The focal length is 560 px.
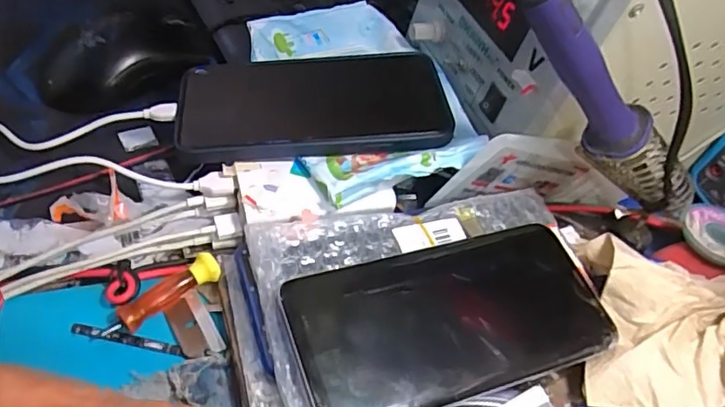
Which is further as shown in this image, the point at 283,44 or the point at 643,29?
the point at 283,44

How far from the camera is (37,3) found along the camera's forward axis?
45.1 centimetres

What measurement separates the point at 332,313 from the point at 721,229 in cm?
25.4

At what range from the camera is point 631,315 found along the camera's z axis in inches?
11.66

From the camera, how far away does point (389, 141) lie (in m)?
0.320

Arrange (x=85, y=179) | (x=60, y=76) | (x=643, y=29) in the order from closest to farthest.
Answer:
(x=643, y=29), (x=85, y=179), (x=60, y=76)

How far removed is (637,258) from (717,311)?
4.4cm

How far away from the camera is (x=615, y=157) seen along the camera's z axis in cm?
28.7

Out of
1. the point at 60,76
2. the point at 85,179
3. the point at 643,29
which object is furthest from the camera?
the point at 60,76

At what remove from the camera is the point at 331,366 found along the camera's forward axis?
24.4 cm

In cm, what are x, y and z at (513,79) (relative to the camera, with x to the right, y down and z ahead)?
(8.2, -6.8, 31.8)

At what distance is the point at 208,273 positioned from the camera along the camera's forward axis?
28.6cm

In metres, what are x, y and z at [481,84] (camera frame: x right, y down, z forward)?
(0.071, -0.072, 0.346)

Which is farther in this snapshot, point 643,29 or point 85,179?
point 85,179

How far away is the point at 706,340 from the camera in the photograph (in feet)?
0.967

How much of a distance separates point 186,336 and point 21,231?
0.117 m

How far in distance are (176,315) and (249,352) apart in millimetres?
47

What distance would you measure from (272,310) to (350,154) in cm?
10.5

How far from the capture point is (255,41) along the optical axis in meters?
0.382

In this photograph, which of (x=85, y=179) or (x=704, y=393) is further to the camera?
(x=85, y=179)

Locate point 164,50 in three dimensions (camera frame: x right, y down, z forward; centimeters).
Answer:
(-14.1, -10.9, 38.6)

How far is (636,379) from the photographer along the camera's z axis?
28.6 centimetres

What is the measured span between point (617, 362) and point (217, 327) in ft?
0.646
